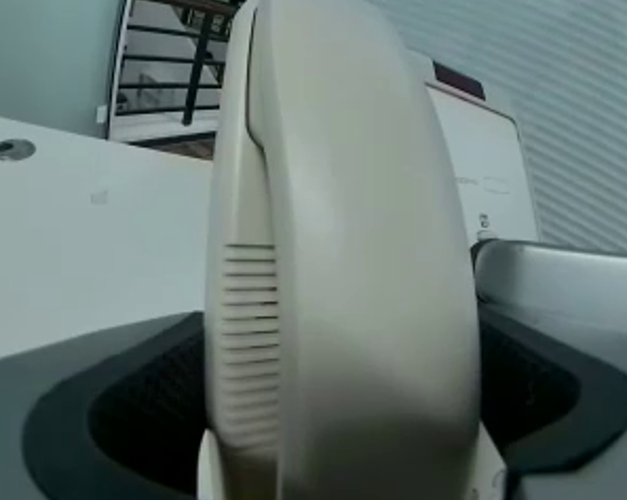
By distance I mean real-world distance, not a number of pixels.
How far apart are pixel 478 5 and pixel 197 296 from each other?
2.073 ft

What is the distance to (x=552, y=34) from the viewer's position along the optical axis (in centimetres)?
36.6

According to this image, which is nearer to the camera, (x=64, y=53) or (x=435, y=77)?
(x=435, y=77)

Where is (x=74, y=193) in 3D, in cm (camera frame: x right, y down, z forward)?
(-28.6, -5.0, 33.3)

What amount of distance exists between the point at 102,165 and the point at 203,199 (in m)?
0.151

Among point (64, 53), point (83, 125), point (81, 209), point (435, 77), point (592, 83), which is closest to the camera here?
point (435, 77)

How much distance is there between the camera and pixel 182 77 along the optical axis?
1.828m

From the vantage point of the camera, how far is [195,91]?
177.1 cm

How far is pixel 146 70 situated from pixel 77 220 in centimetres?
179.9

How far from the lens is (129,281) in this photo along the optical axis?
0.289 meters

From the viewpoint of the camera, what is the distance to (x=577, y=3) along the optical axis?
1.034 feet

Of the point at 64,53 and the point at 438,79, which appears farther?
the point at 64,53

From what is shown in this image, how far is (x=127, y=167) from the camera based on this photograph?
40.0 centimetres

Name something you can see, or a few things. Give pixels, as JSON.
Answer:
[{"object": "handset", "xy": [336, 302]}]

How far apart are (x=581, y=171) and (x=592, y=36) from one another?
0.787ft

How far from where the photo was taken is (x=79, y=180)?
349mm

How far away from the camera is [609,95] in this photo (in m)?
0.361

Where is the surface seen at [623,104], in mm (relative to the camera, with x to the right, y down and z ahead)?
(524, -202, 353)
